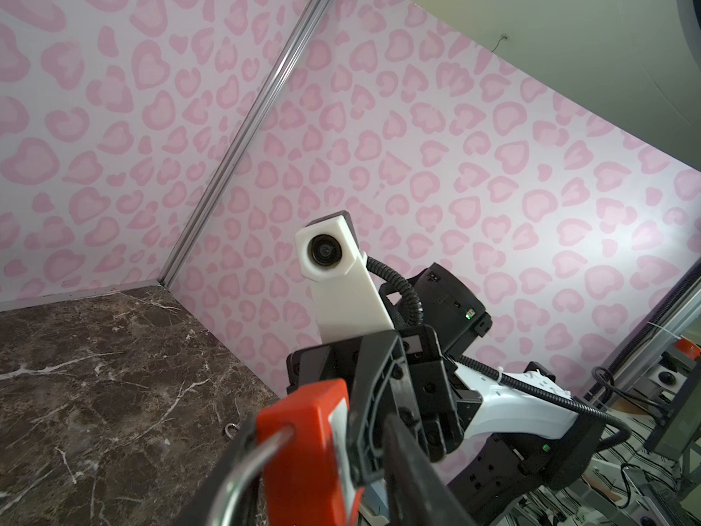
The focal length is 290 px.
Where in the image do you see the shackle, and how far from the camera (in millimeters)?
(247,459), 69 millimeters

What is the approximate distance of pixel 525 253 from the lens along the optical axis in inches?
28.98

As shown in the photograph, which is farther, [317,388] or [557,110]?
[557,110]

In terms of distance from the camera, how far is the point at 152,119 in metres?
0.534

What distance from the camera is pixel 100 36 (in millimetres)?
394

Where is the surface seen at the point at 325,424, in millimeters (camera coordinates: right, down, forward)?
(-8, 45, 88)

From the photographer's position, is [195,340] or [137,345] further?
[195,340]

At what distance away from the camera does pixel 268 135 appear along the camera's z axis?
790 mm

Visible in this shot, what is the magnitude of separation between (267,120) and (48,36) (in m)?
0.480

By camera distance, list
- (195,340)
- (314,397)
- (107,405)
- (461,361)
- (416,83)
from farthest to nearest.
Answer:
(416,83)
(195,340)
(107,405)
(461,361)
(314,397)

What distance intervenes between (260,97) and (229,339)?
0.639 meters

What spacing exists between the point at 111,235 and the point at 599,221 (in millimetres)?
1076

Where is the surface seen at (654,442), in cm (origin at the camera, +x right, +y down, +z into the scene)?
(49.2, 27.5, 53.9)

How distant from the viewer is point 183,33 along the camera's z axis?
0.500 m

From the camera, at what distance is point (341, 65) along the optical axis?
29.89 inches

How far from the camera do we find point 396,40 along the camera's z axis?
74.3 cm

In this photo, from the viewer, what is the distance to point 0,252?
42.1cm

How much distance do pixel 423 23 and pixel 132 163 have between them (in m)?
0.730
